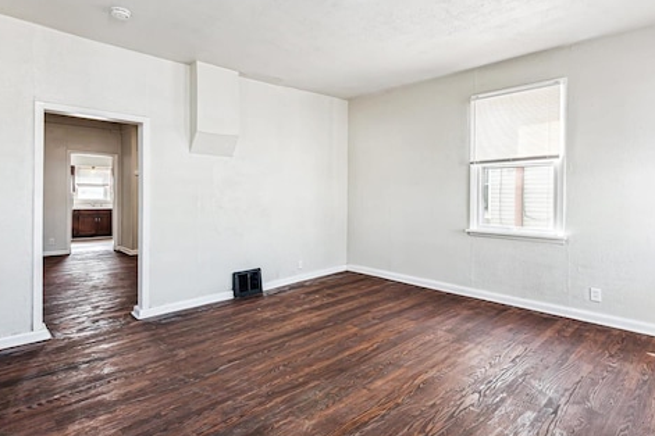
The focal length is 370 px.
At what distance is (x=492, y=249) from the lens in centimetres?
429

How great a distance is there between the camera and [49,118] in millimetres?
7250

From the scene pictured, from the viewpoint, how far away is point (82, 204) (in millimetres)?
11096

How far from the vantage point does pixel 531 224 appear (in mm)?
3983

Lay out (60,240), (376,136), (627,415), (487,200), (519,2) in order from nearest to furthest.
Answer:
(627,415)
(519,2)
(487,200)
(376,136)
(60,240)

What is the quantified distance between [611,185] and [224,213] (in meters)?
4.09

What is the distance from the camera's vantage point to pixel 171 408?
231cm

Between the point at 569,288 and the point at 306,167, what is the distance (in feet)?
11.6

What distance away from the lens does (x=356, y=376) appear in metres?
2.66

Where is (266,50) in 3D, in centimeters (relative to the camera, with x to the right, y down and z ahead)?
(-62, -171, 365)

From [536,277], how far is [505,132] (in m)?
1.62

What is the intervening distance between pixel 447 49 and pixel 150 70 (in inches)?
122

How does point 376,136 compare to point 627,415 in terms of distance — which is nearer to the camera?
point 627,415

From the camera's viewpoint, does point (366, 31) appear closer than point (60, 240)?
Yes

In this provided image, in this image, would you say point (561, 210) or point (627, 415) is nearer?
point (627, 415)

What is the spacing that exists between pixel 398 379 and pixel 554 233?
2.38 m

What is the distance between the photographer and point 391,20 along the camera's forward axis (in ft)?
9.77

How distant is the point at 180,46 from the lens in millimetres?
3547

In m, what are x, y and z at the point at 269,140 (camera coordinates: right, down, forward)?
(-0.78, -1.05, 4.91)

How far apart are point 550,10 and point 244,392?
11.9 feet

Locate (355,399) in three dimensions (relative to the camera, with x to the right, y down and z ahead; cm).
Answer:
(18, 113, 239)

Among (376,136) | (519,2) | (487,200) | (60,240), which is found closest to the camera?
(519,2)

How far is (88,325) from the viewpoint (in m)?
3.69
